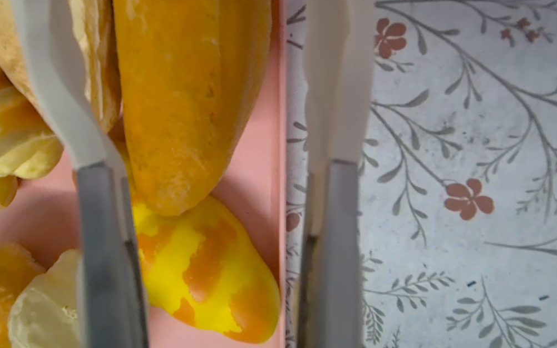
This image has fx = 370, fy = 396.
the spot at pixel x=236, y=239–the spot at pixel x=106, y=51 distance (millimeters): 100
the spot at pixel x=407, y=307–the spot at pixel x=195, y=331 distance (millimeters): 120
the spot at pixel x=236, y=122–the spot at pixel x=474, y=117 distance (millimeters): 102
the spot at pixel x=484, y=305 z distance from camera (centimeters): 19.7
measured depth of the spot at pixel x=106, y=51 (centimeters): 13.7
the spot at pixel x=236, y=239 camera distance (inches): 7.2
